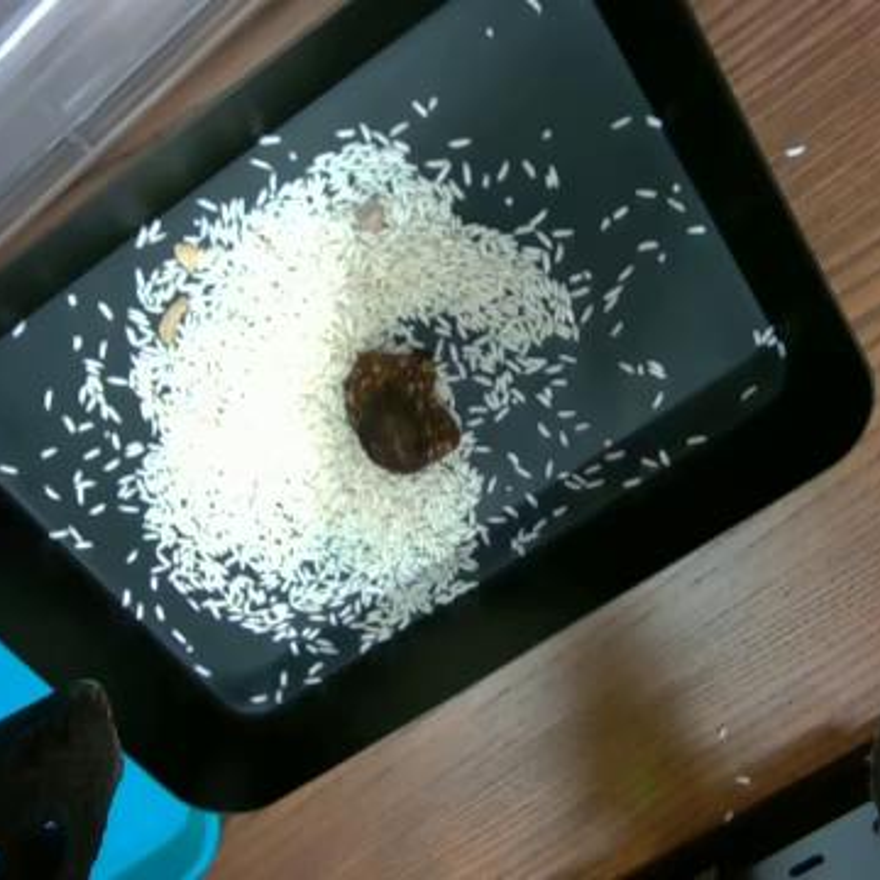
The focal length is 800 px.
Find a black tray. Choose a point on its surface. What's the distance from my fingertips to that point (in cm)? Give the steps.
Where the fingertips would meet: at (490, 728), depth ≈ 9.5 cm
Black tray: at (231, 754), depth ≈ 29.9 cm
Ahead = object depth - fingertip depth = 29.9 - 9.5 = 20.4 cm
Right of the fingertips ≈ -9.9 cm
Down from the fingertips ≈ 8.5 cm
Straight-line distance = √(ahead² + right² + down²) = √(20.4² + (-9.9)² + 8.5²) = 24.2 cm
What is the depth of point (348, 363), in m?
0.27
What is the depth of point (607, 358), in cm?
27.3
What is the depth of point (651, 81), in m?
0.24
